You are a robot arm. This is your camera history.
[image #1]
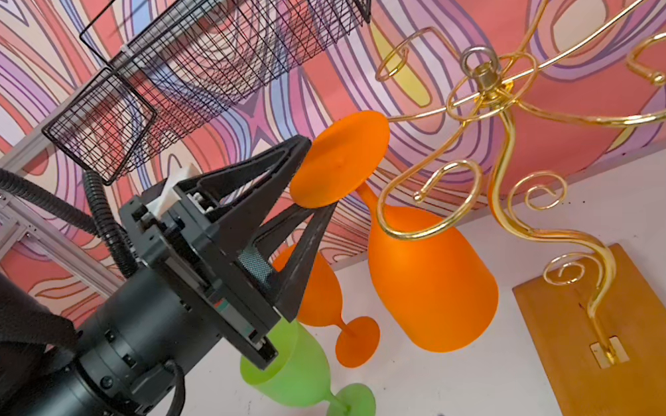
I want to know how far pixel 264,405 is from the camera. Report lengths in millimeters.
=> It's 685 mm away.
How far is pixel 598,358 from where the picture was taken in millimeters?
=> Pixel 598,358 sits about 433 mm away.
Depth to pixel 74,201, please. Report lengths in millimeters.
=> About 825 mm.
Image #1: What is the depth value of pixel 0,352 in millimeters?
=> 183 mm or so.
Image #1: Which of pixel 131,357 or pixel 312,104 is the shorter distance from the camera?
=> It looks like pixel 131,357 is nearer.
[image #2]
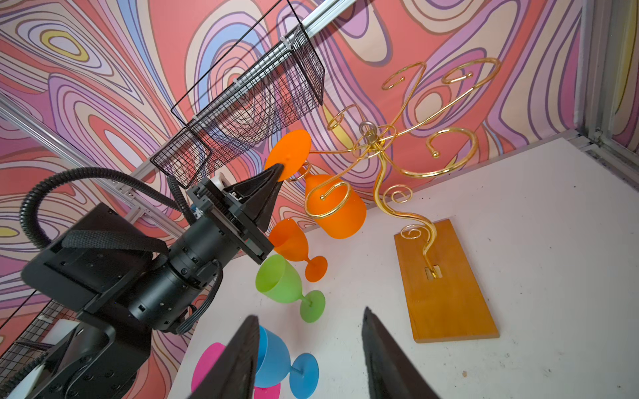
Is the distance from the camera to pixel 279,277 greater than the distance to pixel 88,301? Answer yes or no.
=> Yes
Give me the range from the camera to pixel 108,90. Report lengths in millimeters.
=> Close to 588 mm.
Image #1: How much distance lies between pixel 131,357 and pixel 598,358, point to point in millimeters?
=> ~418 mm
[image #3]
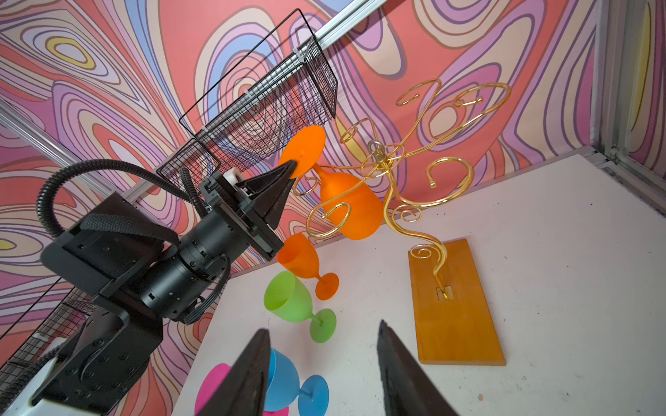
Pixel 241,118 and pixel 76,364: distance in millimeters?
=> roughly 516 mm
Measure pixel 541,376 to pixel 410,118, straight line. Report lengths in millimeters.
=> About 466 mm.
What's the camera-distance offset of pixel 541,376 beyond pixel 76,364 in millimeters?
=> Pixel 541,376 sits 128 mm further back.
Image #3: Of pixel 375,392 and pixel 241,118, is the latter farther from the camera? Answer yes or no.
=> Yes
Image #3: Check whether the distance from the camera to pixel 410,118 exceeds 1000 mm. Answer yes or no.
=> No
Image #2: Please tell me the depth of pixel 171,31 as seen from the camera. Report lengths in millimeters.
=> 487 mm.
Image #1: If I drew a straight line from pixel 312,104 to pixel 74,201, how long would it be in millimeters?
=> 509 mm or so.
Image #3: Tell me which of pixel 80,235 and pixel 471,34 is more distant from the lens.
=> Looks like pixel 471,34.
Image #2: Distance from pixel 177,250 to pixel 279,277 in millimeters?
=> Estimated: 333 mm.
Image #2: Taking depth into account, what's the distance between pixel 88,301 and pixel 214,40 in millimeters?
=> I'd say 506 mm.
